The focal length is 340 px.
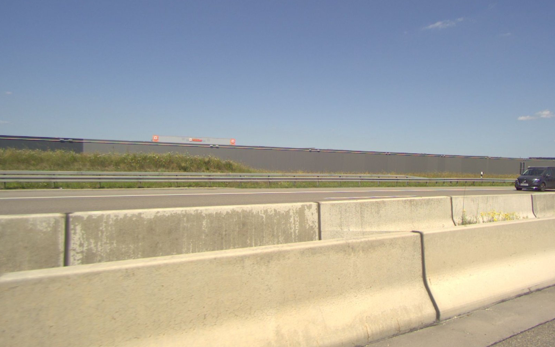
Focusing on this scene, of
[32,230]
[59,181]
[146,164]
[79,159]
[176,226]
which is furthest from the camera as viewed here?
[146,164]

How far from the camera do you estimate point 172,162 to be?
23809mm

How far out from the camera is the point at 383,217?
6408 millimetres

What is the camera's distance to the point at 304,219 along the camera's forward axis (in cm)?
559

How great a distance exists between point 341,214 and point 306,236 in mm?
801

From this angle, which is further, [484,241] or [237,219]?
[237,219]

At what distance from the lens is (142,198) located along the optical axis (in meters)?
13.1

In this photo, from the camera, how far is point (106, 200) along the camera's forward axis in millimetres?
12152

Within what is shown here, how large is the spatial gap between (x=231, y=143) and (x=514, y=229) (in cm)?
6439

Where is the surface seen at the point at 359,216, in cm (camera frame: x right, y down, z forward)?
(150, 76, 615)

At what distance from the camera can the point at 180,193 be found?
51.2ft

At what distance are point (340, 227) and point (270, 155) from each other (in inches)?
2584

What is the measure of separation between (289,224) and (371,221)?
1.72 metres

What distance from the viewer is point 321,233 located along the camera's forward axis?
18.8ft

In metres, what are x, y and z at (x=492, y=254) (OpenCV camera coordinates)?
(2.70, 0.98, 4.13)

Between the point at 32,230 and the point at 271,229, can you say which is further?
the point at 271,229

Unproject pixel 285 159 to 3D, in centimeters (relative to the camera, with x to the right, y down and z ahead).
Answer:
(182, -295, 7306)

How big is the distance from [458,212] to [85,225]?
23.4 feet

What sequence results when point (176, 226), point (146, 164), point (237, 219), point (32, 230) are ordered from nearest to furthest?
1. point (32, 230)
2. point (176, 226)
3. point (237, 219)
4. point (146, 164)

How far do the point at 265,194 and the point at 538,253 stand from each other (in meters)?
11.9

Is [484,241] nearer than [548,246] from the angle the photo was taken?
Yes

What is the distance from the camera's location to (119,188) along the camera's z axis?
17.9 meters

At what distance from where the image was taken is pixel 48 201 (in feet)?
39.0
